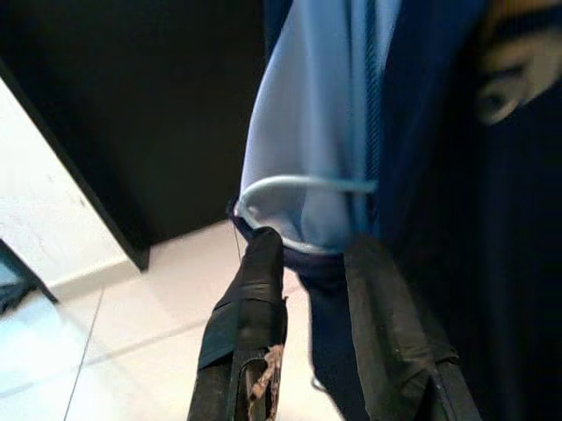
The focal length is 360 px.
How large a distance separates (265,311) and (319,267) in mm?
47

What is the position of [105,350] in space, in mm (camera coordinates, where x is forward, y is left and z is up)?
(1007, 494, -408)

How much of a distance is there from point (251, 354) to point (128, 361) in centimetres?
107.3

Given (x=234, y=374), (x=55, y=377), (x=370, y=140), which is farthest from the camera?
(x=55, y=377)

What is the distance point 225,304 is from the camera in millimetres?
75

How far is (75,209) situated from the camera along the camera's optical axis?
1.10 metres

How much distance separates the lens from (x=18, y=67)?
2.992 ft

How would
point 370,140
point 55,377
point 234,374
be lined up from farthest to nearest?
point 55,377 → point 370,140 → point 234,374

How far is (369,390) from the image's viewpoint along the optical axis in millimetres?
67

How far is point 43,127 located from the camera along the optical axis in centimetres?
96.5

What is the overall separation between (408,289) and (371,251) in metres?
0.01

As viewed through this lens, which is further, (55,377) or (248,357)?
(55,377)

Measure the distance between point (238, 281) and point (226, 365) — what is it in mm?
21

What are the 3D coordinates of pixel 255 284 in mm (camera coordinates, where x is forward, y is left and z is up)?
(75, 5, -16)

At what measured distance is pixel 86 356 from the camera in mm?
1009

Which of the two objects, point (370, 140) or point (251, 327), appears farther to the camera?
point (370, 140)

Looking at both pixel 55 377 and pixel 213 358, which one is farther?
pixel 55 377

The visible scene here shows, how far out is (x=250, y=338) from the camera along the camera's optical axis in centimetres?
6.4

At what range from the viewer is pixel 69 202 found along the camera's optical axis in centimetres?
109.0

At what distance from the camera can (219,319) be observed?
7.1 centimetres

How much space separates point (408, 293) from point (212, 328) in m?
0.04

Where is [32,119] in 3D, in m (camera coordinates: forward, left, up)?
(0.947, 0.659, 0.233)

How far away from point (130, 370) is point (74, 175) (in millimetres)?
576
